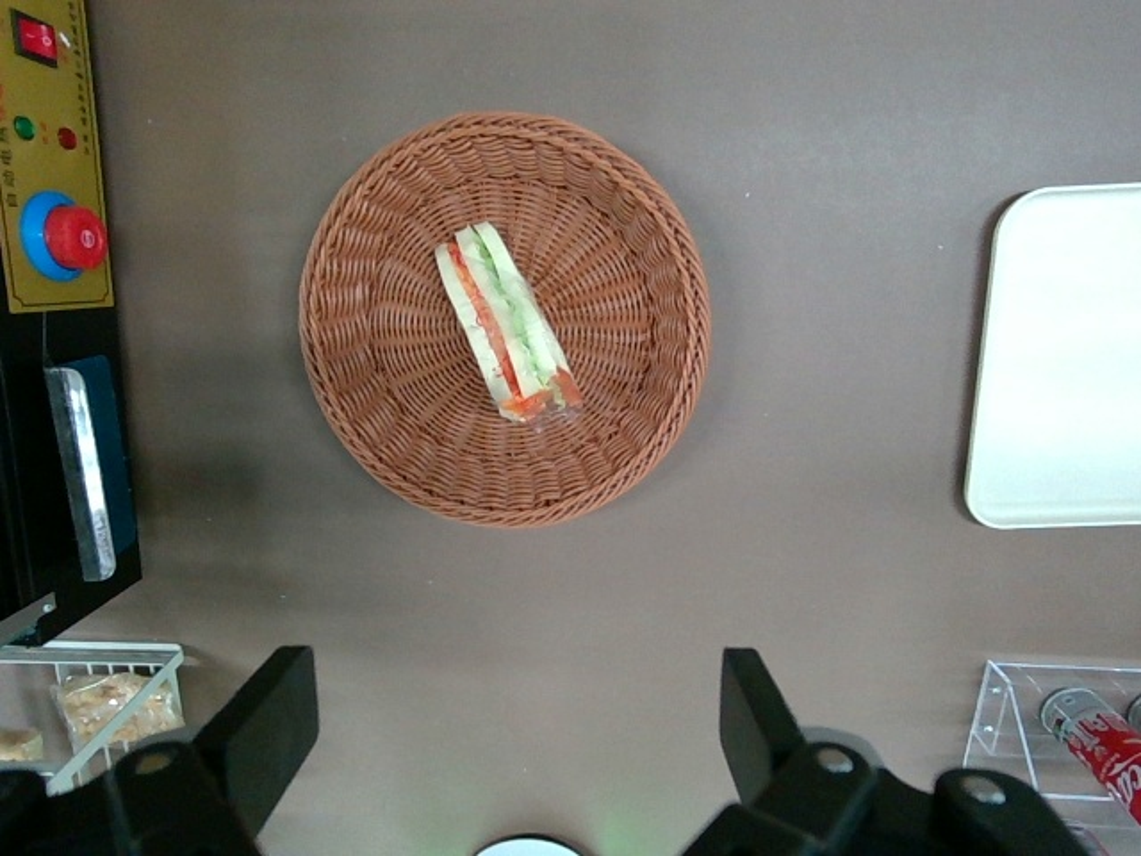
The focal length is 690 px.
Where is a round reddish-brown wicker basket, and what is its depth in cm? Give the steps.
Location: (596, 236)
Endpoints: (504, 115), (504, 525)
Size in the image = 525 - 115 = 410 px
True size ≈ 28.9 cm
Distance = focal length × true size / size in the image = 690 × 28.9 / 410 = 48.6 cm
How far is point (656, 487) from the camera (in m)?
0.576
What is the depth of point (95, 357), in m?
0.500
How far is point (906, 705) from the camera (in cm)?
62.5
